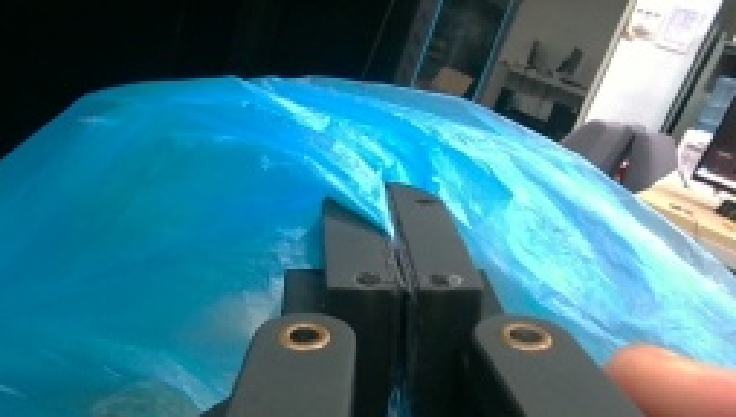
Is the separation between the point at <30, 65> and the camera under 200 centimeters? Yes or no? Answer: Yes
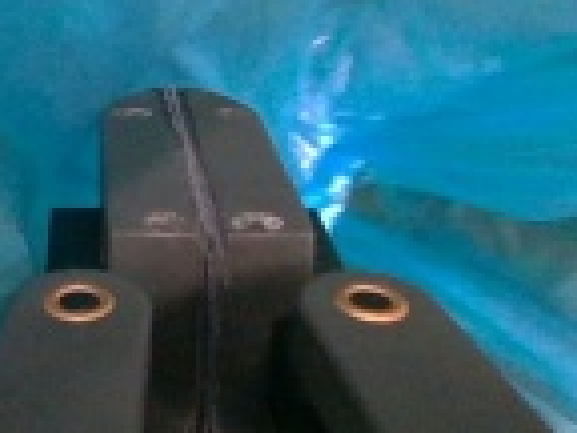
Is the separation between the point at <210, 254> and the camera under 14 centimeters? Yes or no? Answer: Yes
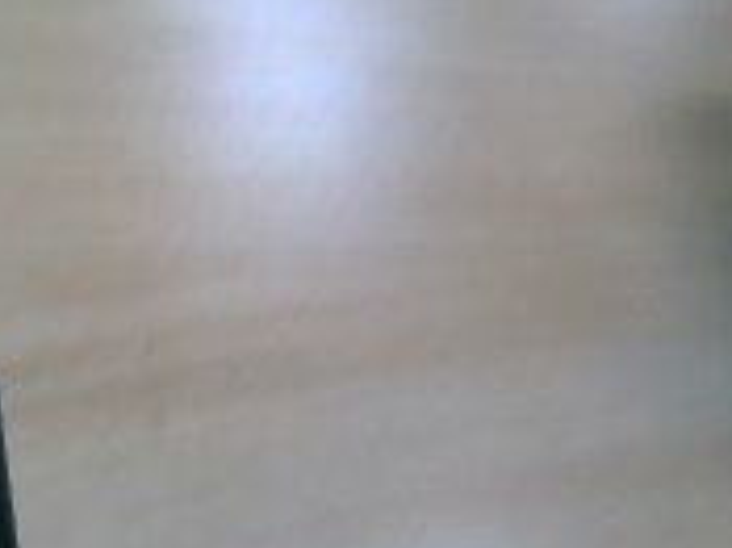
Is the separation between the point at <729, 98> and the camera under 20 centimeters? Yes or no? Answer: No
